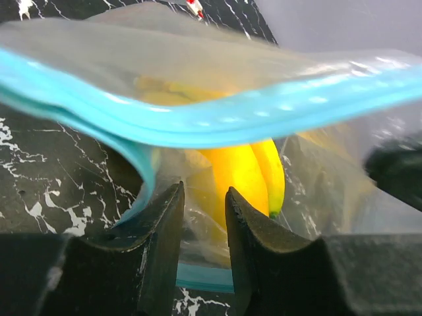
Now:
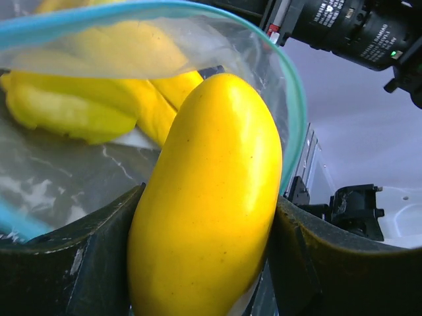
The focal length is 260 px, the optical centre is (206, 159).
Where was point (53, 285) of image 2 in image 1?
on the gripper
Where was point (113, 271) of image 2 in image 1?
on the gripper
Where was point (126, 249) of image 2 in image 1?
on the gripper
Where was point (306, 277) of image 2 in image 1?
on the gripper
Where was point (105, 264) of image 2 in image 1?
on the gripper
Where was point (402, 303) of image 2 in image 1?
on the gripper
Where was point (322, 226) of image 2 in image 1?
on the gripper
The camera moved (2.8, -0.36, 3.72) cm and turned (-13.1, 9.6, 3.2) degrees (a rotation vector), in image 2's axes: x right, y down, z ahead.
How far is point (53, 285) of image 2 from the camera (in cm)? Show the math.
In image 1: it moves with the camera, so can't triangulate
Estimated depth ~ 5.8 cm
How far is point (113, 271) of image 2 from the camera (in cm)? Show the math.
In image 1: it moves with the camera, so can't triangulate
Estimated depth ~ 9.3 cm
